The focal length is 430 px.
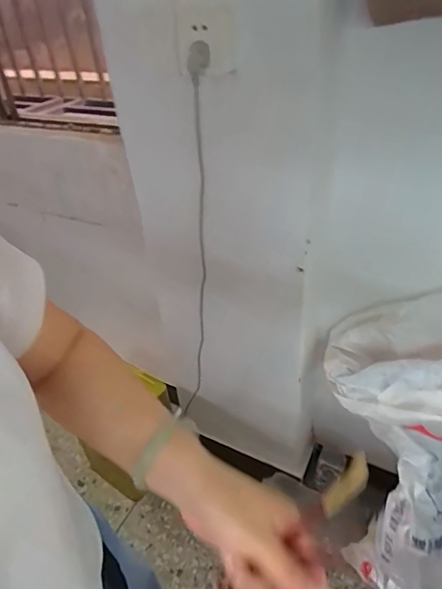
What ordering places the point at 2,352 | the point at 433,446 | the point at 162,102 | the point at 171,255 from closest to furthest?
1. the point at 2,352
2. the point at 162,102
3. the point at 433,446
4. the point at 171,255

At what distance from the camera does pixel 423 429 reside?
1.010 metres

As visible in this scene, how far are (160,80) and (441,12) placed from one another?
0.432 meters

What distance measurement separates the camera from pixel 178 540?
130.6 centimetres

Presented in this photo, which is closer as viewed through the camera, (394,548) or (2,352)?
(2,352)

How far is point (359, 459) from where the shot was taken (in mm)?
1321

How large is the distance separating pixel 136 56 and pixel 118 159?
0.418 m

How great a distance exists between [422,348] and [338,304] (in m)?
0.210

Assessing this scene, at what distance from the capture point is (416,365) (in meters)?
0.872

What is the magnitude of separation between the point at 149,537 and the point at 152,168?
1.089 meters

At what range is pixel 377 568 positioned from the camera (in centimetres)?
113.1

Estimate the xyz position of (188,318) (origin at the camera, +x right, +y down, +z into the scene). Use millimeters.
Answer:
(-97, 73, 1301)

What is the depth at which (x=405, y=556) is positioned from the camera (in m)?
1.007

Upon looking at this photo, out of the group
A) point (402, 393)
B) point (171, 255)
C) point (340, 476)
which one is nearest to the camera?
point (402, 393)

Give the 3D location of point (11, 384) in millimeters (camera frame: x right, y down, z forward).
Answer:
(-138, 59, 284)

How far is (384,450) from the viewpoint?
1.278 m

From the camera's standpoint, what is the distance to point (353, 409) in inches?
36.34

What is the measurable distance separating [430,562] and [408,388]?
437mm

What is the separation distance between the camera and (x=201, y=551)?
4.199 feet

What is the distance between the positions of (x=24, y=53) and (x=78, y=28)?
278mm

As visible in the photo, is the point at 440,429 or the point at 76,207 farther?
the point at 76,207

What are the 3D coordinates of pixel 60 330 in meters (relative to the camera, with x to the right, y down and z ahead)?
(-0.154, 0.034, 0.414)

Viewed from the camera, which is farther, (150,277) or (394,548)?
(150,277)
